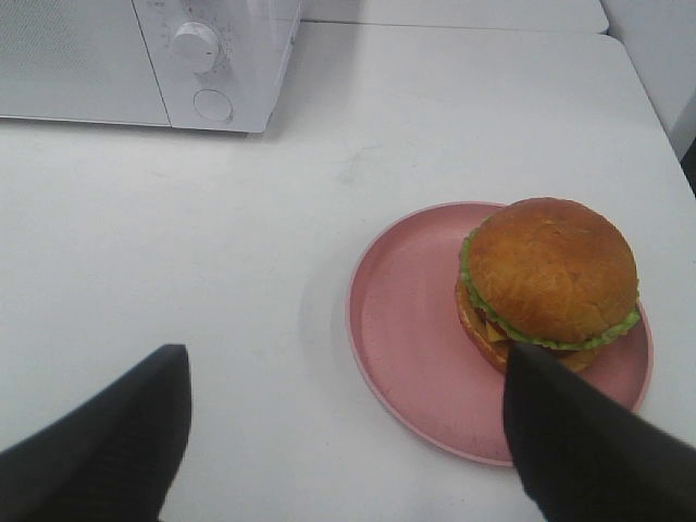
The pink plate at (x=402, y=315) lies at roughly 0.40 meters from the camera.
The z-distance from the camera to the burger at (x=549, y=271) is 0.31 meters.
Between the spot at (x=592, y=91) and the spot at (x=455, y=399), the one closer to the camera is the spot at (x=455, y=399).
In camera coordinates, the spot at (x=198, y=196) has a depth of 0.49 meters.
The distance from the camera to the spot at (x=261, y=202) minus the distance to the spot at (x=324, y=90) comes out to -0.11 meters.
